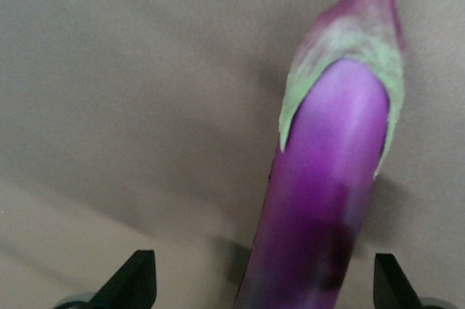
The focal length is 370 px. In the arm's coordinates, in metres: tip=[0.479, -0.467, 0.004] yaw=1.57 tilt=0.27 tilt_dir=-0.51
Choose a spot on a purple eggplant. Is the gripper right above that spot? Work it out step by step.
Purple eggplant: at (344, 86)
Going straight down, the gripper lands at: (265, 274)
Offset right in the picture ≈ 0.032 m
Offset up in the picture ≈ 0.091 m
Picture right, in the arm's axes = (cos(yaw), sin(yaw)) = (cos(1.57), sin(1.57)) = (0.001, 1.000)
Picture up, in the arm's axes = (-sin(yaw), cos(yaw)) = (-1.000, 0.001)
Move = offset right × picture right + offset up × picture up = 0.032 × (0.001, 1.000) + 0.091 × (-1.000, 0.001) = (-0.091, 0.032) m
Goal = tip + move = (0.479, -0.467) + (-0.091, 0.032) = (0.388, -0.435) m
Length of the move = √((-0.091)² + 0.032²) = 0.096 m
Lined up (within 0.02 m)? 0.096 ≥ 0.02, so no
